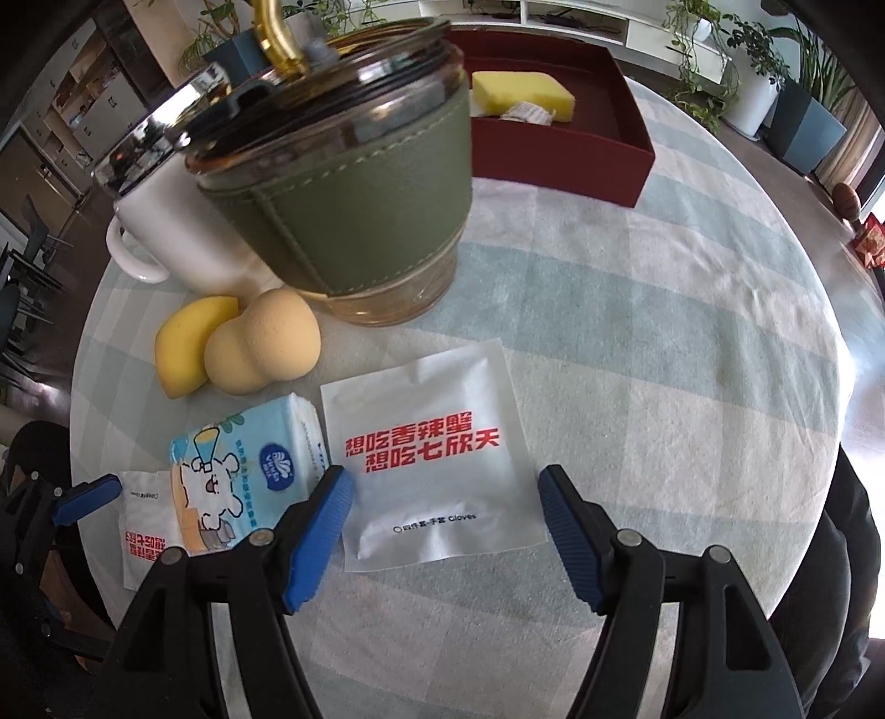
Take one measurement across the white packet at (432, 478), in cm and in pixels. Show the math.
True span ≈ 7.8 cm
Edges: (410, 363), (447, 557)
Span in the image = √((447 - 410)² + (557 - 363)²) = 197 px
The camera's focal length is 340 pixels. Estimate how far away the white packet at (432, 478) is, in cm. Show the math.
Depth = focal length × true span / span in the image = 340 × 7.8 / 197 = 13.5 cm
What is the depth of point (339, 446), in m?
0.131
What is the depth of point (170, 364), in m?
0.121
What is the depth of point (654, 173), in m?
0.165
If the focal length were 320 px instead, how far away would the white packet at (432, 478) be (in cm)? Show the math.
Depth = focal length × true span / span in the image = 320 × 7.8 / 197 = 12.7 cm
